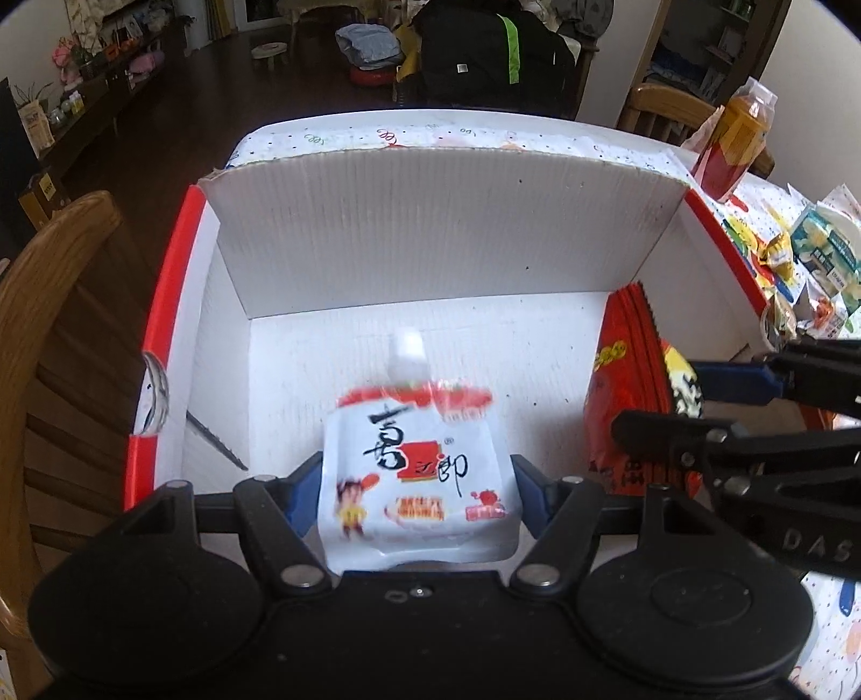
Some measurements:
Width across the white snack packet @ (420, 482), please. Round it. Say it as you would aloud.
Seven centimetres
